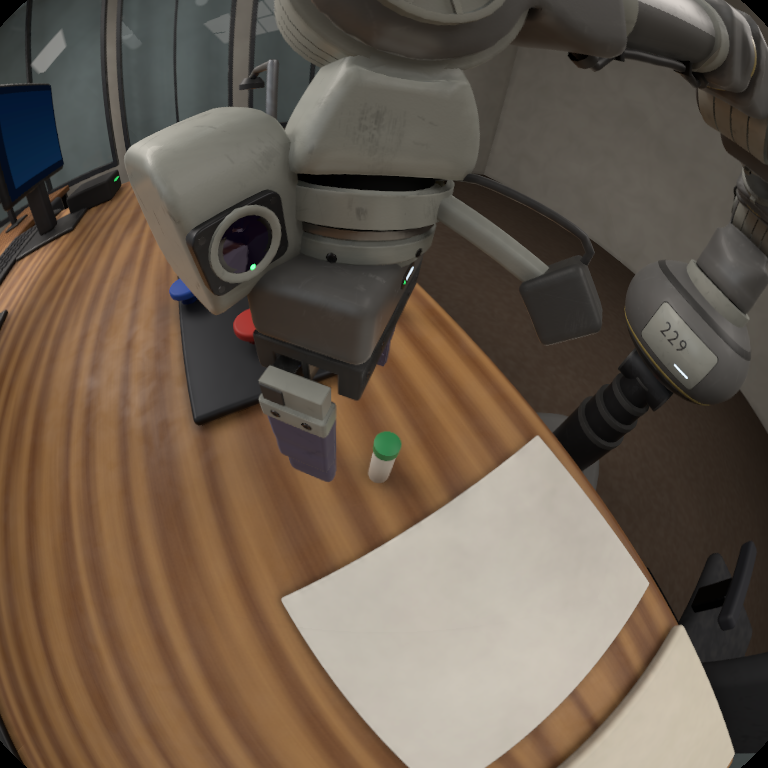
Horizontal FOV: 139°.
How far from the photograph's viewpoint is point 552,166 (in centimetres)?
325.9

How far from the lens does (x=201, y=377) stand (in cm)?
32.0

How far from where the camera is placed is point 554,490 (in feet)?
0.970

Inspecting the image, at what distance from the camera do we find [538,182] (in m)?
3.585

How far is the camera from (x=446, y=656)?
19.0 centimetres

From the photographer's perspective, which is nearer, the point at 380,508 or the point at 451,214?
the point at 451,214

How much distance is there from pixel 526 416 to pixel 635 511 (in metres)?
1.371

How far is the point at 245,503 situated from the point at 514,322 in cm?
182.7

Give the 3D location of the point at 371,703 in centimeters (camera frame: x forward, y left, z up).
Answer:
(15.9, 1.0, -25.3)

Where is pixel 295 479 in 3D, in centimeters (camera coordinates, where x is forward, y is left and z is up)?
(28.2, 8.4, -9.0)

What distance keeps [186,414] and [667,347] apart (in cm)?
71.5

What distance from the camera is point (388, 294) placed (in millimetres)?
105

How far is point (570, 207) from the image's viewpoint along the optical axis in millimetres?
3348

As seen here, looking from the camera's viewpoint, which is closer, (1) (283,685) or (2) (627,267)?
(1) (283,685)

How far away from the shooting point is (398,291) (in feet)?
0.406

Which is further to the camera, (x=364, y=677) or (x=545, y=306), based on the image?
(x=364, y=677)

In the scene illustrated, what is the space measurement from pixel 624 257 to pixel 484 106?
2983 mm

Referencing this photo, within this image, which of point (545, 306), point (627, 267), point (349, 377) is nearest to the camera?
point (545, 306)

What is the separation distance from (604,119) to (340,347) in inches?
188.26

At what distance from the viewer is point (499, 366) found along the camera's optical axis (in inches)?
59.76

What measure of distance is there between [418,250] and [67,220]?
1.380m

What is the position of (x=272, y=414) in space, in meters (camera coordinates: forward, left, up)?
(0.128, 0.047, -0.013)

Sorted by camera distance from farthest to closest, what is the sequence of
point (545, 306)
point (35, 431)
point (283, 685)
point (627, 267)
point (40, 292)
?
point (627, 267) > point (40, 292) > point (35, 431) > point (283, 685) > point (545, 306)
